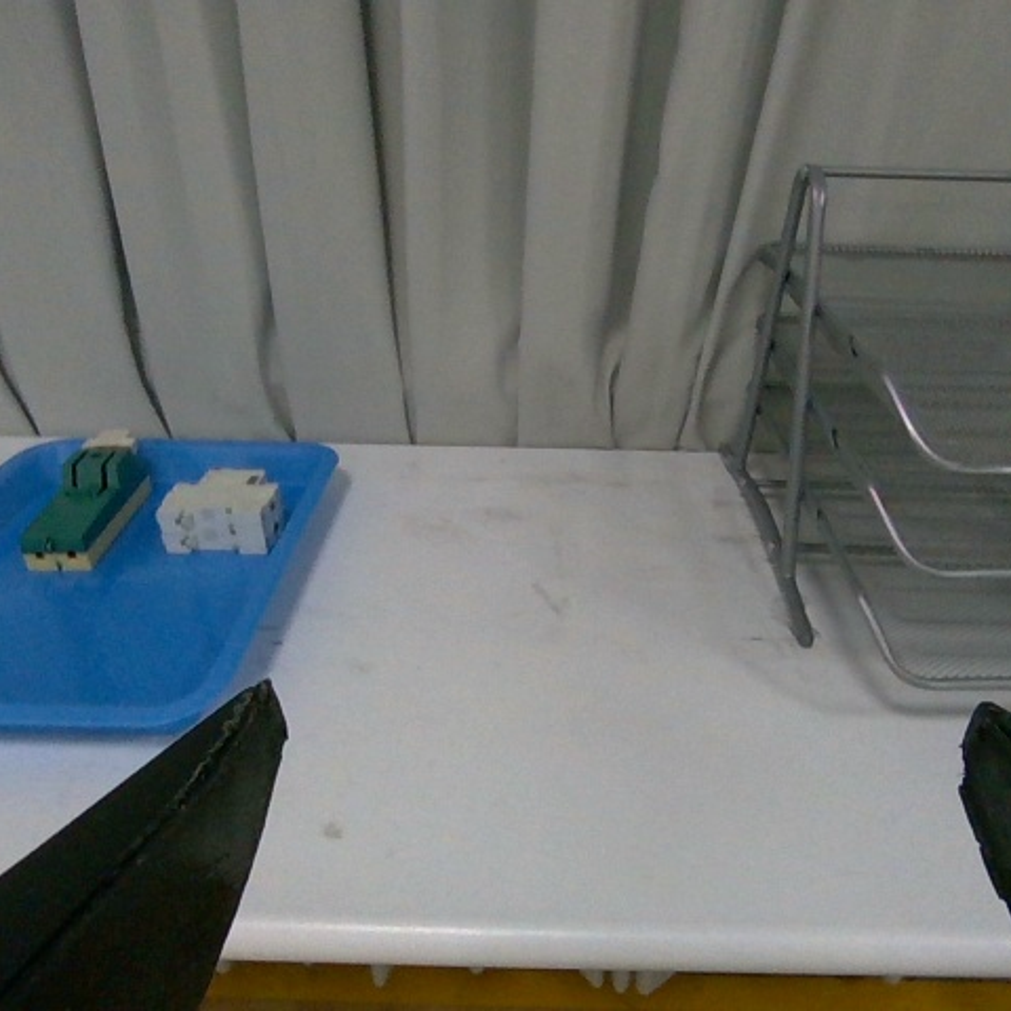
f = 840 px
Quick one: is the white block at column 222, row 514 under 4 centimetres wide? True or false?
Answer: false
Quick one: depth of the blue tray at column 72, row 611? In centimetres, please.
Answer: 54.6 centimetres
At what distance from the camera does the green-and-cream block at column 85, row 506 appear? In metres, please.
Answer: 0.600 metres
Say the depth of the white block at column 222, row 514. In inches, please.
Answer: 23.2 inches
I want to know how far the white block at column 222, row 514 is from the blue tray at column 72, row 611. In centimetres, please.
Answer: 11.3 centimetres
